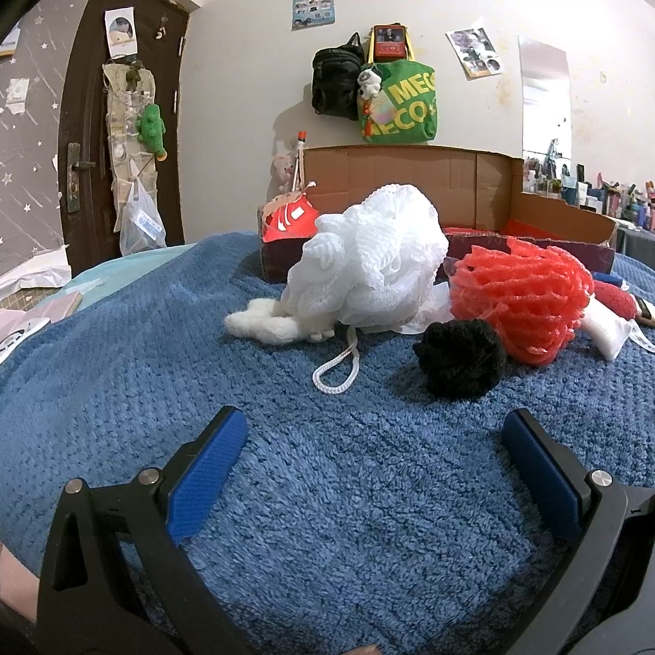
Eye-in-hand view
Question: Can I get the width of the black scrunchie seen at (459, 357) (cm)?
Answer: It's about 3.4 centimeters across.

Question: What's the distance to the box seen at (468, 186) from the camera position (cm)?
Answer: Depth: 45.7 centimeters.

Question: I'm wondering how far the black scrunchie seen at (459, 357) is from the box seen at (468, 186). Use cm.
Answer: It comes to 43.0 centimeters.

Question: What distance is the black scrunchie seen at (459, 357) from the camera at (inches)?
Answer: Looks like 4.7 inches.

